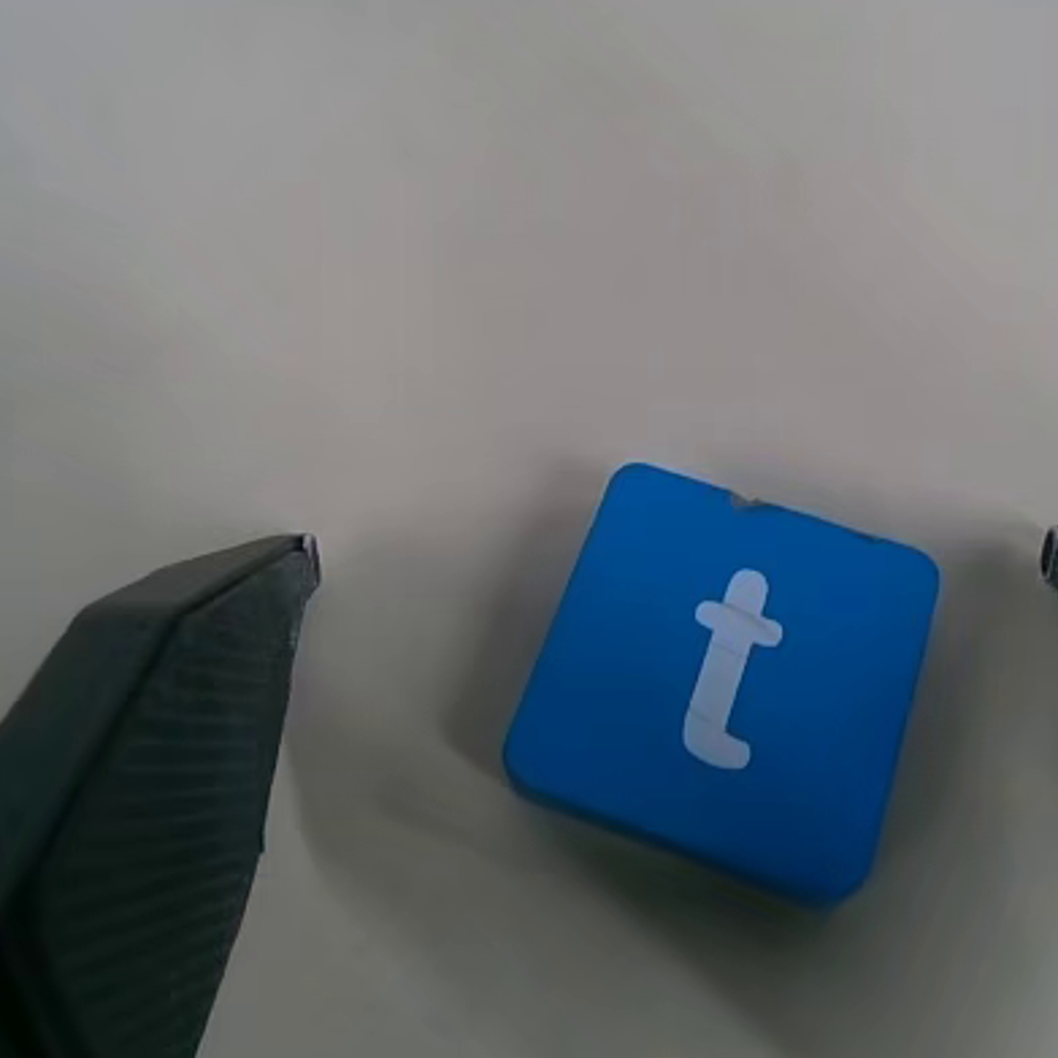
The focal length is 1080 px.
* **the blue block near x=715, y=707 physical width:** 1.2 inches.
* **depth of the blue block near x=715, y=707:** 3.5 inches.
